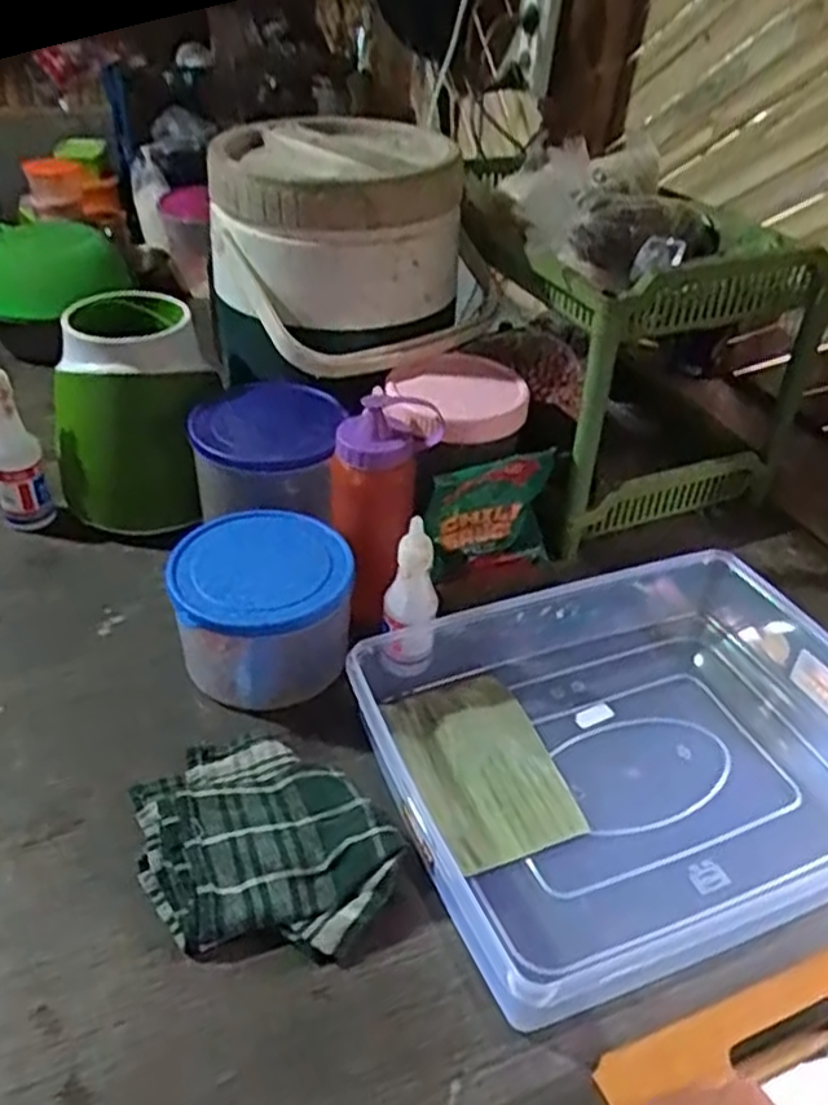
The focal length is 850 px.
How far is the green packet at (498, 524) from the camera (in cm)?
77.6
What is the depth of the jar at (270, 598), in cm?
67.5
